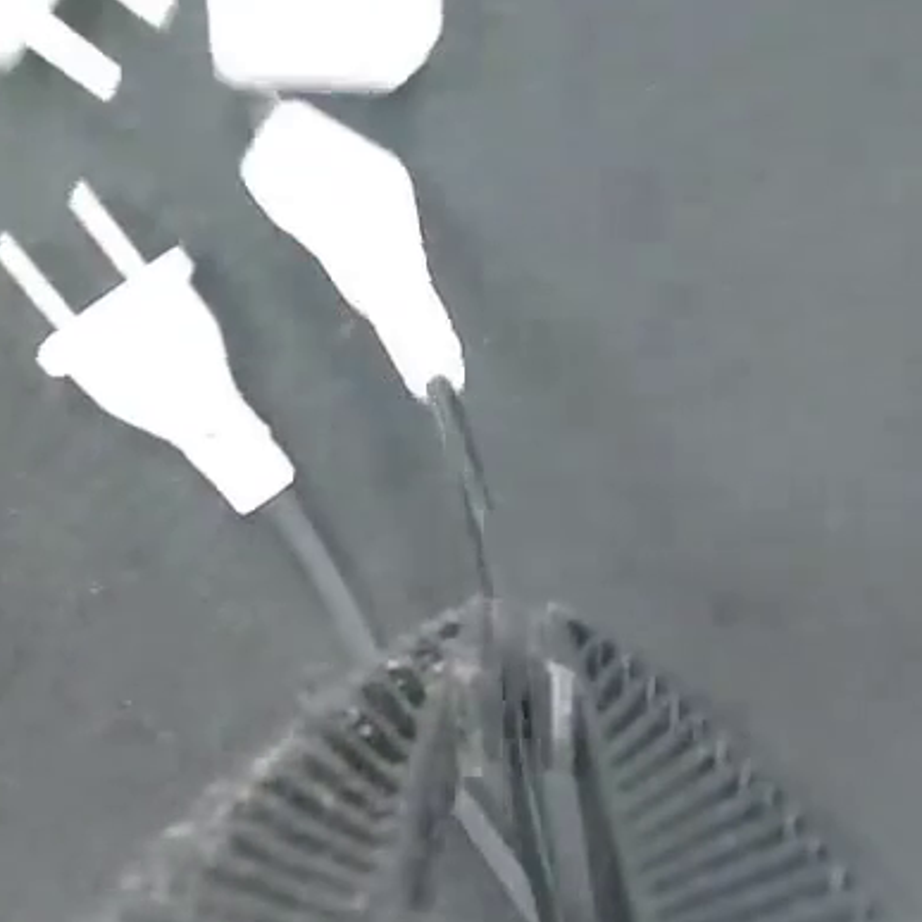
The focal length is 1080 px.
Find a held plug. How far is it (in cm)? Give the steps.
Location: (339, 210)
Endpoints: (270, 110), (461, 344)
Size in the image = sqrt((461 - 270)**2 + (344 - 110)**2) = 302 px
True size ~ 4.8 cm
Distance from the camera = focal length * true size / size in the image = 1080 * 4.8 / 302 = 17.2 cm
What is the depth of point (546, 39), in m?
0.184
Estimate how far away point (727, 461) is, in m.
0.210
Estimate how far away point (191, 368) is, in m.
0.174
